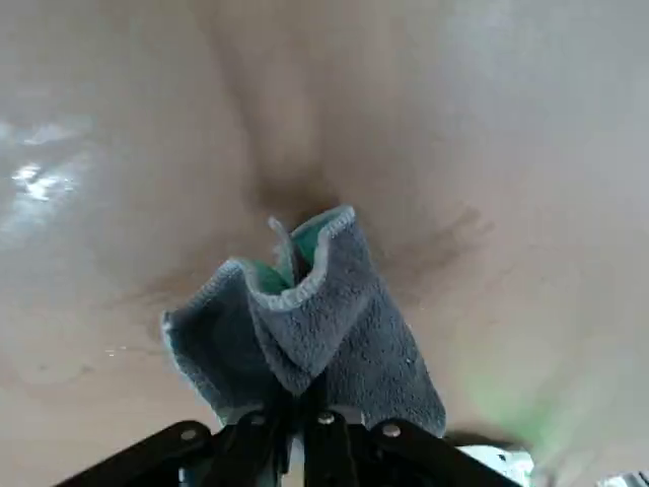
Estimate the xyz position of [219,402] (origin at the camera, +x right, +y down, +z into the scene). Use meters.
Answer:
(-0.038, 0.056, 0.140)

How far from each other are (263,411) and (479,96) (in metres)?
0.15

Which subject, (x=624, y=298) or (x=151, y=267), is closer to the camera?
(x=151, y=267)

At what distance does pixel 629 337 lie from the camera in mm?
308

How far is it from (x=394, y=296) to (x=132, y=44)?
0.18m

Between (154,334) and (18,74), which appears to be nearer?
(18,74)

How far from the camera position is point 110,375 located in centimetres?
23.4

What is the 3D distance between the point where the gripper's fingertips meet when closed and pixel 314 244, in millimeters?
55

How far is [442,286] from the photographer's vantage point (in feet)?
0.78

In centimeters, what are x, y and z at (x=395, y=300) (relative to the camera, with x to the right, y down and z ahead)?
(4.2, 3.4, 23.7)

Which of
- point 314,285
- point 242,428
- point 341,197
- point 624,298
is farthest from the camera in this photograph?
point 624,298

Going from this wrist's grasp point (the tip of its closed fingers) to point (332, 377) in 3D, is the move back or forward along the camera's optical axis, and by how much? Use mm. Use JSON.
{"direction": "back", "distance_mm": 18}

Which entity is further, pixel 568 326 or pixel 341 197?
pixel 568 326

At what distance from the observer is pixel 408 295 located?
23.6cm

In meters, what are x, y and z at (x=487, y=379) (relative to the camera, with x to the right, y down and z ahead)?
(0.128, 0.107, 0.309)

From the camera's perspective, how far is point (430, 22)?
0.15 meters

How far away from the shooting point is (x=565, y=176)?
0.667 feet

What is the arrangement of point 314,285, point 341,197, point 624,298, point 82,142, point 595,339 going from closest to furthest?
point 314,285
point 82,142
point 341,197
point 624,298
point 595,339

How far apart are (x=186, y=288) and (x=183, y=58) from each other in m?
0.11

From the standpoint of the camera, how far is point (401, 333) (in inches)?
5.80

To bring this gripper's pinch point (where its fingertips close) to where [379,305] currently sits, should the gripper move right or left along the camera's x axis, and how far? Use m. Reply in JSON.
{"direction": "right", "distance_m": 0.029}

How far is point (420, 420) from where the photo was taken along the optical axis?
14.4 centimetres

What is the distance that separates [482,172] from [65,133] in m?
0.18

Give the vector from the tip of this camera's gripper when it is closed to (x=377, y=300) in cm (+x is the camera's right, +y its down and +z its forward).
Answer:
(2.8, -3.4, -0.9)

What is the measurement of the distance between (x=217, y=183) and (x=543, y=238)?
184 millimetres

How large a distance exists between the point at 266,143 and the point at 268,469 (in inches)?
4.76

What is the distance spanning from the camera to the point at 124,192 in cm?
16.7
